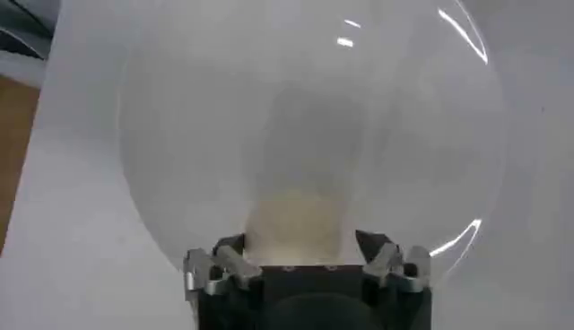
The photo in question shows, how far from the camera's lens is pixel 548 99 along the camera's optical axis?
0.28 m

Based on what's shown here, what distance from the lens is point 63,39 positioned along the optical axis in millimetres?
228

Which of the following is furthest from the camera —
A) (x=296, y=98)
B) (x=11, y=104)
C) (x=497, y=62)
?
(x=11, y=104)

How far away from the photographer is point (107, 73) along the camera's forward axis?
0.23 metres

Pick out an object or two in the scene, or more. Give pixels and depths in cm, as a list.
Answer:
- bun [296,229]: 23.5 cm
- plate [430,125]: 25.5 cm

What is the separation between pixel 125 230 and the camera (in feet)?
0.75

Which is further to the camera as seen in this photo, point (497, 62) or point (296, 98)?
point (497, 62)

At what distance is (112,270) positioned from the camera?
226 millimetres

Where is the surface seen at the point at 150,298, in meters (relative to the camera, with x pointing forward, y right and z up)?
(0.228, -0.109, -0.101)

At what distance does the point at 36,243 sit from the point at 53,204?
0.105 ft

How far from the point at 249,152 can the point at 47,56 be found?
748mm

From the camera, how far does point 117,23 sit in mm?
233

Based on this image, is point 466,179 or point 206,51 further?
point 466,179

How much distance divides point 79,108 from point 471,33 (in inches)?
12.83

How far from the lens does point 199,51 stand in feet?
0.74

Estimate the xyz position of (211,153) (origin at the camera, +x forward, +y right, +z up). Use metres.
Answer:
(0.230, -0.061, 0.012)

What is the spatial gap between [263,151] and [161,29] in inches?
4.58

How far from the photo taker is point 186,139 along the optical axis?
0.735 ft
